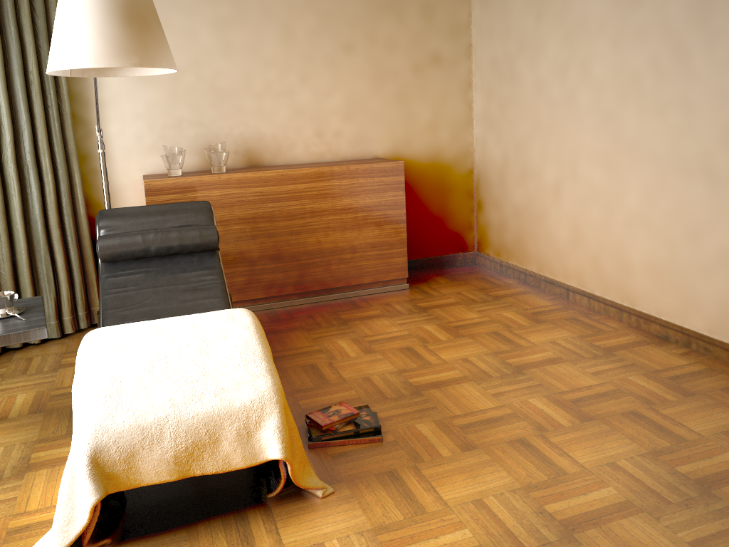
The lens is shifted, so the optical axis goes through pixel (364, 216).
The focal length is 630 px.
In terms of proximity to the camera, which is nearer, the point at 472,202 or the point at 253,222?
the point at 253,222

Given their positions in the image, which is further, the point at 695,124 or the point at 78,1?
the point at 695,124

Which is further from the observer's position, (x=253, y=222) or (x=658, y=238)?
(x=253, y=222)

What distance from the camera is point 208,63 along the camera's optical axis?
4166 millimetres

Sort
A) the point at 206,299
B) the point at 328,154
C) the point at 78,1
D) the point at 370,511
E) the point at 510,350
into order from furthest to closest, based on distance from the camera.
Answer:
the point at 328,154 → the point at 510,350 → the point at 206,299 → the point at 78,1 → the point at 370,511

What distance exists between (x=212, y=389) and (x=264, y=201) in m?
2.11

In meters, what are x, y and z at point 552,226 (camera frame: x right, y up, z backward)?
(1.22, -0.06, -4.08)

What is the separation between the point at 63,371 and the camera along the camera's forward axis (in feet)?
10.5

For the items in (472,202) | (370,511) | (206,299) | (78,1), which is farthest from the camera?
(472,202)

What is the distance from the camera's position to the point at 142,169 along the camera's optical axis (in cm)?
412

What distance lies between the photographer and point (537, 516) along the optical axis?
1891 millimetres

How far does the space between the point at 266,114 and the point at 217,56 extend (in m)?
0.49

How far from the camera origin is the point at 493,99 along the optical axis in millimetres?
4592

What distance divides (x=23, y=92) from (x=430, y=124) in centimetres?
271

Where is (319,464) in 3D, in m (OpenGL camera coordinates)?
(-0.16, -0.88, -2.23)

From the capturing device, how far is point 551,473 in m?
2.11

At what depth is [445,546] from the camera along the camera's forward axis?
70.0 inches

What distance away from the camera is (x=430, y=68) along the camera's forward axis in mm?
4704

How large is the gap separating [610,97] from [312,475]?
2.56 m

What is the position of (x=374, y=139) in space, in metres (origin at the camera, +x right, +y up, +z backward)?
(0.07, 0.57, -4.63)

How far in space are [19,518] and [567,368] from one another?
227 centimetres

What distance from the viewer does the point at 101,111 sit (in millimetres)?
3989

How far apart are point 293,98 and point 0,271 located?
210 cm
